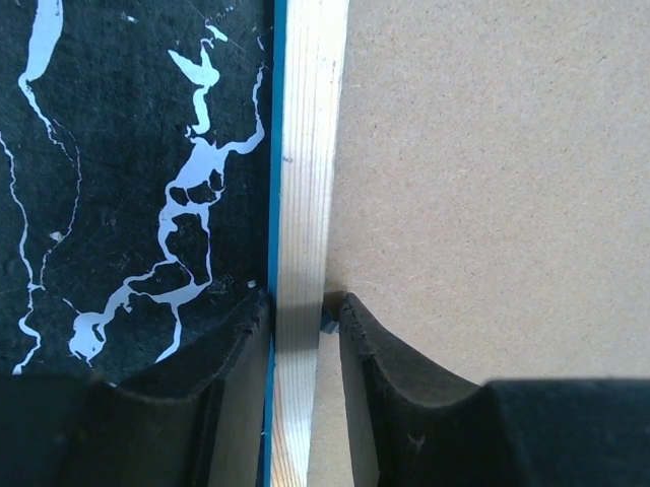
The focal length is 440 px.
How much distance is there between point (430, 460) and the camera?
0.048 m

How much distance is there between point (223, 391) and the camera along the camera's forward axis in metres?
0.069

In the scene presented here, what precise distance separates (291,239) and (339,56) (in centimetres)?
5.0

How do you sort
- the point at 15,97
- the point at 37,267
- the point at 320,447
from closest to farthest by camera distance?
1. the point at 15,97
2. the point at 37,267
3. the point at 320,447

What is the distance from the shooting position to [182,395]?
0.207 ft

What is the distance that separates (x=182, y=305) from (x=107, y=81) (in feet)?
0.241

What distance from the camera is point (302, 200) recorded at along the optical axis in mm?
120

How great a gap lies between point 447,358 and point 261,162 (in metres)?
0.107

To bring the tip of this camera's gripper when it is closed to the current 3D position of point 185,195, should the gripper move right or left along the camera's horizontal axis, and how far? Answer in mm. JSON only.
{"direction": "left", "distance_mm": 34}

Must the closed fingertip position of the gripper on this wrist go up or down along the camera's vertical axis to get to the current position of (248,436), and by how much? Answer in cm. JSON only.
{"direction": "down", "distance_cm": 2.2}

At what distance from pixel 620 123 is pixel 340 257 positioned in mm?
98

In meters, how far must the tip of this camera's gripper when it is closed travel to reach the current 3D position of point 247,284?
0.020

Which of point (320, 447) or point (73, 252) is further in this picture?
point (320, 447)

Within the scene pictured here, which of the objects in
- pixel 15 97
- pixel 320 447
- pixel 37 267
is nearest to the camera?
pixel 15 97

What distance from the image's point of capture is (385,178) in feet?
0.432

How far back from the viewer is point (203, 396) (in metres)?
0.062

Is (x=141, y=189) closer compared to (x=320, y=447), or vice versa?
(x=141, y=189)

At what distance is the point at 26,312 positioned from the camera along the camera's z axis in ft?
0.446

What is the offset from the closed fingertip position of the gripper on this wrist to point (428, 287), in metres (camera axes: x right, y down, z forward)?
(0.044, -0.004, 0.007)

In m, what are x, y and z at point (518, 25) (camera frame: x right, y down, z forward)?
(0.052, -0.059, 0.119)

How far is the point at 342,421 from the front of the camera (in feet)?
0.598

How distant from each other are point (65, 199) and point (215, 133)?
47 mm

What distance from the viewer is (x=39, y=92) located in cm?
10.9

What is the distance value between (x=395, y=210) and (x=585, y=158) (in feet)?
0.215

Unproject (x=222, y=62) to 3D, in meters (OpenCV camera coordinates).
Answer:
(-0.027, -0.048, 0.115)

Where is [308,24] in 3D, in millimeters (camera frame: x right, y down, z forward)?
(-4, -51, 103)
